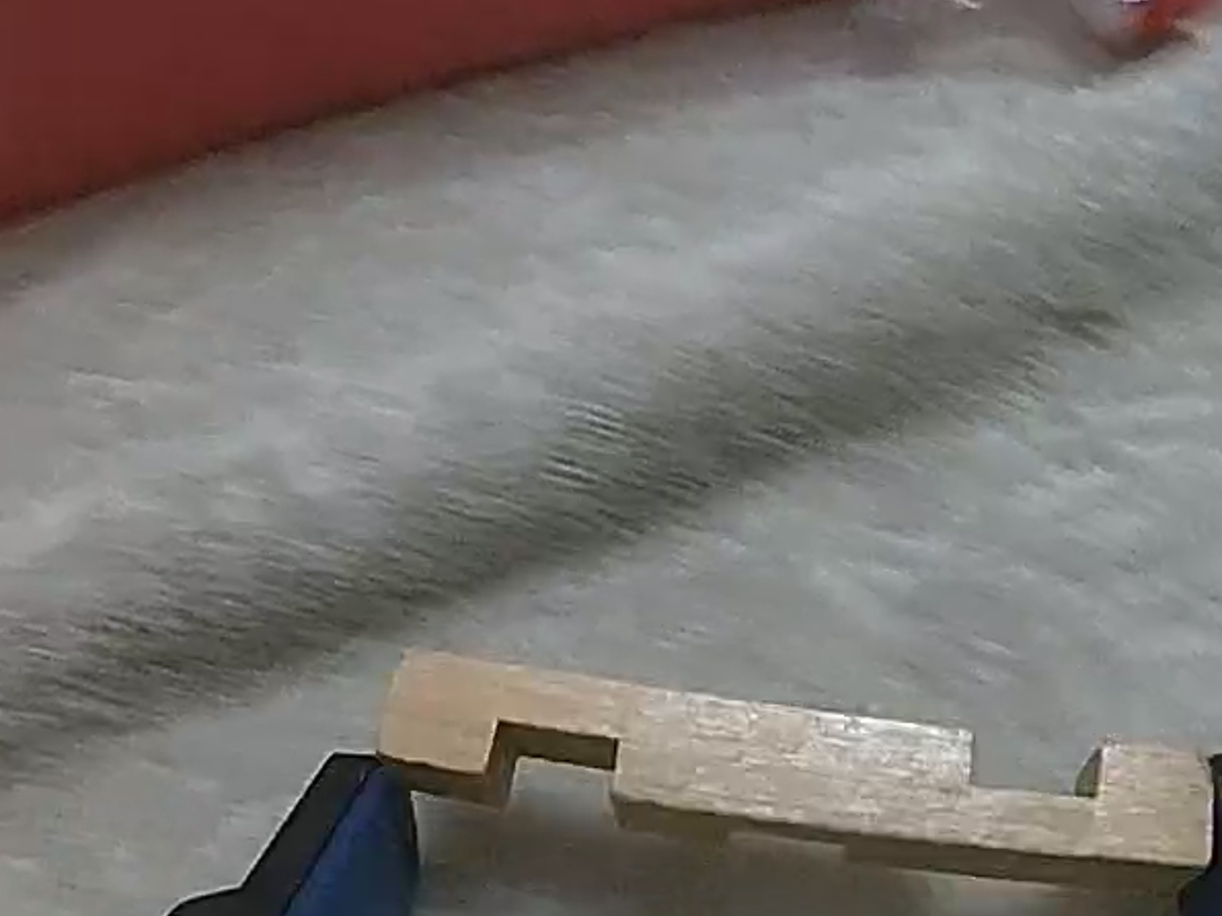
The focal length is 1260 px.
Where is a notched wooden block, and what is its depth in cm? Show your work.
Pixel: (793, 781)
Edge pixels: (786, 841), (804, 709)
Size in pixels = sqrt((804 - 786)^2 + (841 - 709)^2) = 133 px
Real size ≈ 1.2 cm
Depth = focal length * real size / size in pixels = 1260 * 1.2 / 133 = 11.4 cm
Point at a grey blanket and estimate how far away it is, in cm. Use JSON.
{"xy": [557, 372], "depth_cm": 14.2}
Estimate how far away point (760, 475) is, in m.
0.149
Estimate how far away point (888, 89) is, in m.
0.191
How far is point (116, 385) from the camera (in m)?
0.154
